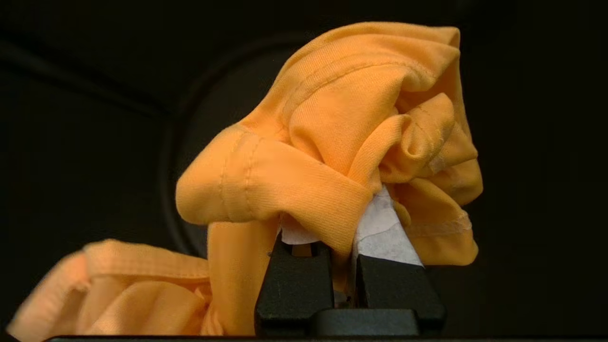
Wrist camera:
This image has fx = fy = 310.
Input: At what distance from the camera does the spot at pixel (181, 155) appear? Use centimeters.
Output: 75.2 cm.
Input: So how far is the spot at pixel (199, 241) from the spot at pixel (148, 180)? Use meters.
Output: 0.183 m.
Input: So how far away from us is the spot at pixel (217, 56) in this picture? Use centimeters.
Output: 71.8 cm.
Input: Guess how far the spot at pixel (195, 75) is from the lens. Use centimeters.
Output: 72.7 cm.
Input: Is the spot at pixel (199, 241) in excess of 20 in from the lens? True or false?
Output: True.
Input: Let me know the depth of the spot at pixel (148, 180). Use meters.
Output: 0.706 m.
